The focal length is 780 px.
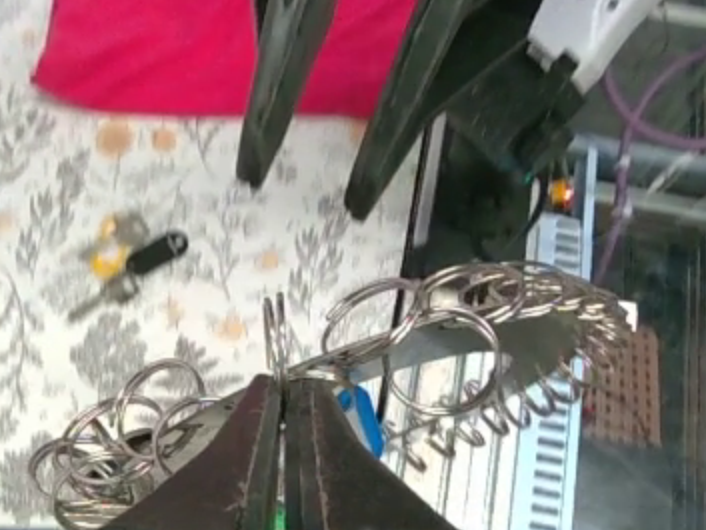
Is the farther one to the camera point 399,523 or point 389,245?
point 389,245

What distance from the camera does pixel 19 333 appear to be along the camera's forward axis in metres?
0.529

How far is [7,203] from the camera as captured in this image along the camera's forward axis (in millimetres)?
571

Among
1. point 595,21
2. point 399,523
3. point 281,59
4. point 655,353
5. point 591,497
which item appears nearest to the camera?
point 399,523

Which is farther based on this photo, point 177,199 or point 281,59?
point 177,199

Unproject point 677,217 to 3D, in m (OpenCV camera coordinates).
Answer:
(0.245, -0.036, 0.607)

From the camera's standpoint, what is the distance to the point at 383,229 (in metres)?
0.581

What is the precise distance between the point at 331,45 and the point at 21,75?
0.253 m

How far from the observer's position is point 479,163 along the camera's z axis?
0.567 meters

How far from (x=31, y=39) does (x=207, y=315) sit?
0.292 meters

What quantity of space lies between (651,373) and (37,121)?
19.52 inches

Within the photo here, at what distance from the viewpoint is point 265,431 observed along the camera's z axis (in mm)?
107

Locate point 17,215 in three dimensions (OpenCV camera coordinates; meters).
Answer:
(-0.252, -0.037, 0.567)

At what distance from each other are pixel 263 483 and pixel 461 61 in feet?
0.354

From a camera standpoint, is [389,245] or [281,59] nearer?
[281,59]

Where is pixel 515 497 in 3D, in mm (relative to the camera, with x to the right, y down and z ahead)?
(104, 150, 505)

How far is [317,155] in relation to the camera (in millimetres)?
604

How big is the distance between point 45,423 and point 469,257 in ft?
1.036

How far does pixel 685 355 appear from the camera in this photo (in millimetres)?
555

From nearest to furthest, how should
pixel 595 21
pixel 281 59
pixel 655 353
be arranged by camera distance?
pixel 281 59 < pixel 595 21 < pixel 655 353

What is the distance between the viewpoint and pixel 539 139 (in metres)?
0.479

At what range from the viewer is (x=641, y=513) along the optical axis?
1.660 feet

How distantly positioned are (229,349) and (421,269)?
149 mm
